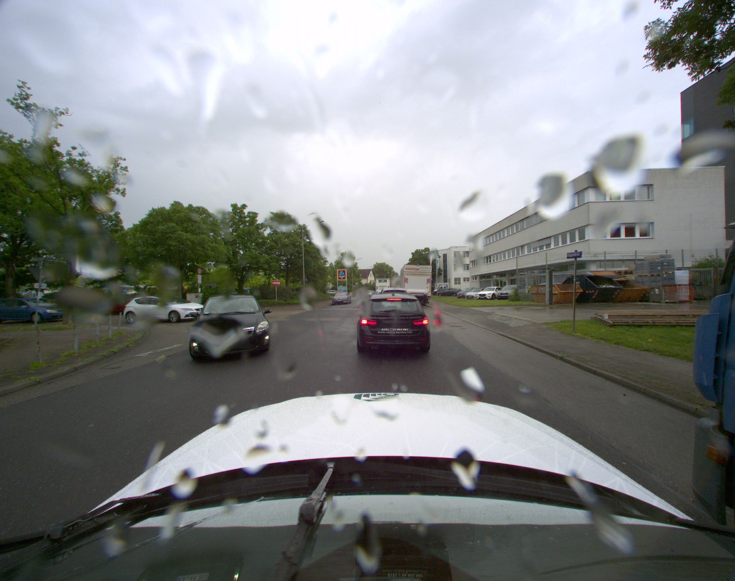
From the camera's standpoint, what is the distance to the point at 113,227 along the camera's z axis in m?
28.9

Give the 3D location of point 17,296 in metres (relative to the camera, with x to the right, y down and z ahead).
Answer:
(-29.87, 0.59, 23.13)

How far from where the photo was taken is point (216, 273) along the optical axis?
4328 cm

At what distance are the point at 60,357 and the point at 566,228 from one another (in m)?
38.2

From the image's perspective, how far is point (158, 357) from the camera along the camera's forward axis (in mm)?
6895

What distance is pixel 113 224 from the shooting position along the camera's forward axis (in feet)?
89.6

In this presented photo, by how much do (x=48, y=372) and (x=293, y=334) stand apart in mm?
5619

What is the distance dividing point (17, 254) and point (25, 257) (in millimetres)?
8065

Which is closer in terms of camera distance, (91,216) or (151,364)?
(151,364)

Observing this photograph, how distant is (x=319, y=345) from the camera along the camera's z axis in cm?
763

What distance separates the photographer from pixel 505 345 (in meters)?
7.69

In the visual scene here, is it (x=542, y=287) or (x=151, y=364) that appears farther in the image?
(x=542, y=287)

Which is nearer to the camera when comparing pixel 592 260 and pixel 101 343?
pixel 101 343

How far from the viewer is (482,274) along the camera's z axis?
50.8 m

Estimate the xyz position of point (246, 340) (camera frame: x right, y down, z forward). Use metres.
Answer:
(-2.99, 1.21, 6.51)

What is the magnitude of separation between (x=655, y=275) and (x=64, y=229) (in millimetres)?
35878

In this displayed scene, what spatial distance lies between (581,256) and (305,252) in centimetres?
2670

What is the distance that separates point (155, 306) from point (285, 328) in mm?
8768

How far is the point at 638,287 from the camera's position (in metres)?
20.4

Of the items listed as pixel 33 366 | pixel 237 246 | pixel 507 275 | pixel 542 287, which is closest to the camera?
pixel 33 366

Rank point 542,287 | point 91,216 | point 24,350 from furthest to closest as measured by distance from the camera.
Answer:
point 542,287 > point 91,216 > point 24,350

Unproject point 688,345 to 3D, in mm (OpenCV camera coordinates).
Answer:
(1892, 332, 1645)

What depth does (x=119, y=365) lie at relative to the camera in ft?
20.2
